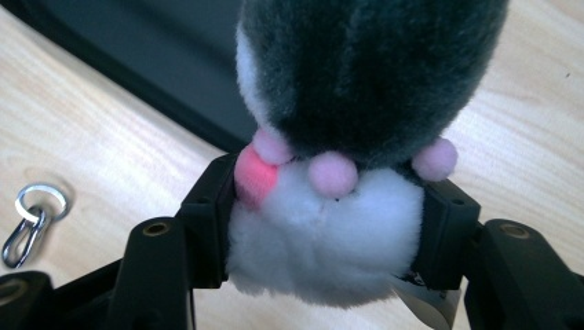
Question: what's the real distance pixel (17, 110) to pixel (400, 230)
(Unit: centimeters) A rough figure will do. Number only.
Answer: 27

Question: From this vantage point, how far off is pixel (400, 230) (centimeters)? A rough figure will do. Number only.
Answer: 8

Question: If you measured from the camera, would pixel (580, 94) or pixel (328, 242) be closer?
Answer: pixel (328, 242)

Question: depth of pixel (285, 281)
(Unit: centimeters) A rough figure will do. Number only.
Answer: 9

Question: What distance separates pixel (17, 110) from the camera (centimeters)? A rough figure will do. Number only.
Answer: 21

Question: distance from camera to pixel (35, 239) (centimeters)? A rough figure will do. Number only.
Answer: 21

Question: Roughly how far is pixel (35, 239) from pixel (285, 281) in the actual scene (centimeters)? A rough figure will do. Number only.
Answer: 21

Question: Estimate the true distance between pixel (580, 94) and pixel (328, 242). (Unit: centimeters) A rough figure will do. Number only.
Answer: 21

